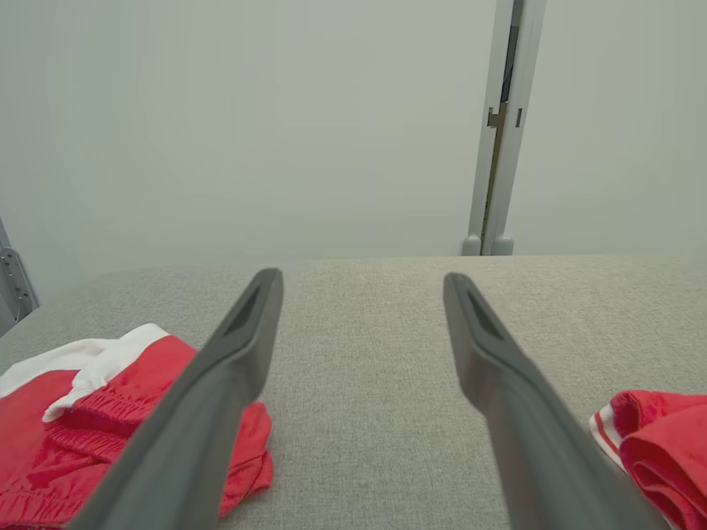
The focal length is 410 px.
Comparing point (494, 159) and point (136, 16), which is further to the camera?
point (494, 159)

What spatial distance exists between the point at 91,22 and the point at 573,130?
89.7cm

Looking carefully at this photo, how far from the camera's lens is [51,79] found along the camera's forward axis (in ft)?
2.279

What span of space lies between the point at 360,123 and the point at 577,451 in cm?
76.8

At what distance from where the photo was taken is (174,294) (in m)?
0.421

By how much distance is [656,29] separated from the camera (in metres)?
0.711

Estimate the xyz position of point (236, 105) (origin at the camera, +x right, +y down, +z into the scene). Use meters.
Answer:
(-0.215, -0.294, 0.740)

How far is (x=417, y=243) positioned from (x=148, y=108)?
1.943 ft

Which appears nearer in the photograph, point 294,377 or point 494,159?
point 294,377

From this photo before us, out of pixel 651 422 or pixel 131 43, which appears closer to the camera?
pixel 651 422

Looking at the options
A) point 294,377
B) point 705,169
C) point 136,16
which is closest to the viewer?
point 294,377

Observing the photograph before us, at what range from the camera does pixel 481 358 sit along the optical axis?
0.272ft

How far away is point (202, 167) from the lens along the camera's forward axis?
0.785 metres

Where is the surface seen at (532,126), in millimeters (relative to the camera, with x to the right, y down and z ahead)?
(348, -270, 784)

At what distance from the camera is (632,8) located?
69.5 centimetres

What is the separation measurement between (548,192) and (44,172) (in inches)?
39.91

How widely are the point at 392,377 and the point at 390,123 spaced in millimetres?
593

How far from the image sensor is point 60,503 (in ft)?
0.595

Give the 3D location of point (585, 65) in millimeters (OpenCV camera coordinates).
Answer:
(428, -369, 736)

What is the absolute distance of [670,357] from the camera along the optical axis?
1.037 feet

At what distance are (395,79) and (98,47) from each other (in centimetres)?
52.3

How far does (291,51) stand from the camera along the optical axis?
707 mm

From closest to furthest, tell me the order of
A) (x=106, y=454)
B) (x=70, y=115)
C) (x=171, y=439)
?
(x=171, y=439) → (x=106, y=454) → (x=70, y=115)
